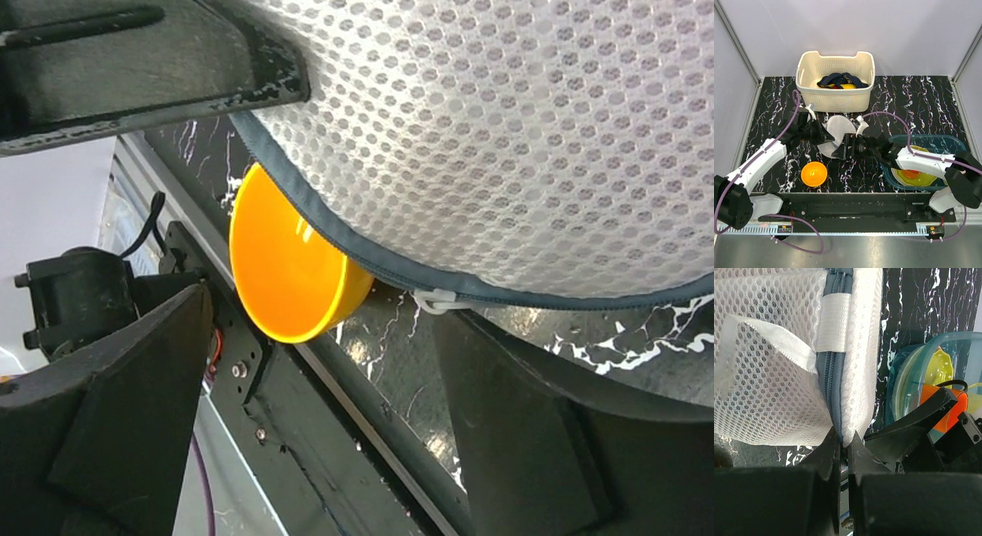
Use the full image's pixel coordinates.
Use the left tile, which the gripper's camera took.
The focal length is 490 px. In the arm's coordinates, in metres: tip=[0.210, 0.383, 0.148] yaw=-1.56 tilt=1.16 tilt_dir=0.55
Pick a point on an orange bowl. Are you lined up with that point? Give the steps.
Orange bowl: pixel (287, 270)
Going straight down, the gripper lands at: (527, 288)
Offset right in the picture ≈ -0.144 m
Offset up in the picture ≈ 0.010 m
Picture right, in the arm's axes = (cos(yaw), sin(yaw)) = (cos(-1.56), sin(-1.56)) = (0.011, -1.000)
Picture up, in the arm's axes = (-sin(yaw), cos(yaw)) = (1.000, 0.011)
Move = offset right × picture right + offset up × picture up = -0.144 × (0.011, -1.000) + 0.010 × (1.000, 0.011) = (0.008, 0.144) m
Target = tip + move = (0.210, 0.383) + (0.008, 0.144) = (0.218, 0.527) m
Length of the move = √(0.008² + 0.144²) = 0.144 m
Lined up (within 0.02 m)? 0.144 ≥ 0.02, so no
